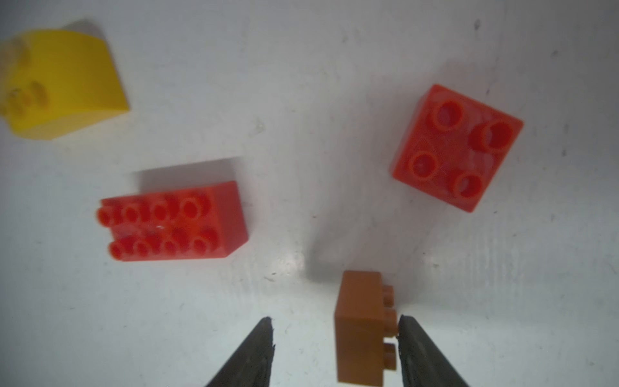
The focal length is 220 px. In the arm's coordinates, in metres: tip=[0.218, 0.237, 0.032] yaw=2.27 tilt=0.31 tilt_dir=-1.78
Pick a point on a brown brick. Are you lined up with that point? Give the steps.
Brown brick: pixel (359, 330)
Going straight down, the gripper lands at: (331, 325)
Gap right in the picture: about 0.013 m
Gap up in the picture: about 0.007 m, after correcting for the viewing angle (in raw pixels, the point is below the landing spot)
Picture right, in the arm's axes = (cos(yaw), sin(yaw)) = (cos(2.27), sin(2.27)) = (-0.644, 0.765)
Picture up, in the arm's axes = (-sin(yaw), cos(yaw)) = (-0.765, -0.644)
Move = gap right * picture right + gap up * picture up = 0.013 * (-0.644, 0.765) + 0.007 * (-0.765, -0.644) = (-0.014, 0.005) m
New position = tip + move = (0.218, 0.237) + (-0.014, 0.005) = (0.204, 0.242) m
Length of the move = sqrt((-0.014)^2 + 0.005^2) = 0.015 m
Lined up (within 0.02 m)? 0.015 < 0.02, so yes
